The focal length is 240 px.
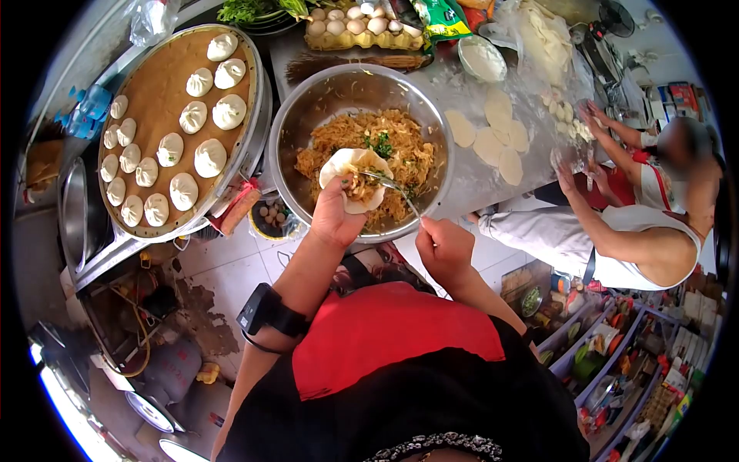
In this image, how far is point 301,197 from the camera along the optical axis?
18.09 inches

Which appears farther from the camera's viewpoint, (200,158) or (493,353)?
(200,158)

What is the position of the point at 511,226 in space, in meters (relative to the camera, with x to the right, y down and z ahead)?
(0.663, -0.031, 0.996)

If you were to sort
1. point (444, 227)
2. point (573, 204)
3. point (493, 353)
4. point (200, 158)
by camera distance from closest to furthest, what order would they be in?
point (493, 353), point (444, 227), point (200, 158), point (573, 204)

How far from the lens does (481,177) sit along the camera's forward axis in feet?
1.947

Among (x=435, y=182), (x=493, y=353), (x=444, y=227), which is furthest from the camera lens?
(x=435, y=182)

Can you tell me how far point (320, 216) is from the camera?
0.317m

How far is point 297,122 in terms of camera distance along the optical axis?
0.421m

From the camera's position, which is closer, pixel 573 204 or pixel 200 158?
pixel 200 158

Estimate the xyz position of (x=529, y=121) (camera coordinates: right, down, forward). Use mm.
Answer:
(563, -401, 643)

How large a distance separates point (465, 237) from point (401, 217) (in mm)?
191

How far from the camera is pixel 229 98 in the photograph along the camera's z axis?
320 millimetres

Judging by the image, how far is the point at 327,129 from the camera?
0.467m

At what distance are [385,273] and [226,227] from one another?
332 mm

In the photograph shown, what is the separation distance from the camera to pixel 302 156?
444 millimetres

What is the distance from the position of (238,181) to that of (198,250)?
1.136m

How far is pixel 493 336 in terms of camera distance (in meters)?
0.202

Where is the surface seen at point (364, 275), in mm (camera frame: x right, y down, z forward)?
(-16, 81, 442)

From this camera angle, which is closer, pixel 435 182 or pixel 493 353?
pixel 493 353

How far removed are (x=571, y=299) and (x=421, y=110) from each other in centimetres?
257.0

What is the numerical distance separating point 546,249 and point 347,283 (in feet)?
2.685

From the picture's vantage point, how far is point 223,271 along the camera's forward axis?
1.287 meters

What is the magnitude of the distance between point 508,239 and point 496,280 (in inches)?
33.42
